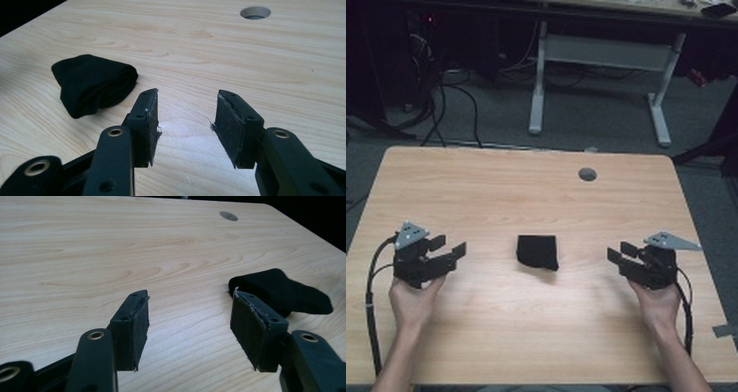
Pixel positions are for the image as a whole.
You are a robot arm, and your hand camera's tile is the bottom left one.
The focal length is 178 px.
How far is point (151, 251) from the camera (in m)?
0.275
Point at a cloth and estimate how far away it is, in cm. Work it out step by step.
Location: (281, 291)
Edge pixels: (238, 276), (330, 312)
Size in the image = √((330 − 238)² + (312 − 276)²) = 99 px
Real size ≈ 11.5 cm
Distance from the camera = focal length × real size / size in the image = 178 × 11.5 / 99 = 20.7 cm
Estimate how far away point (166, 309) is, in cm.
20.6
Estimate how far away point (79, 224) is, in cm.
27.9
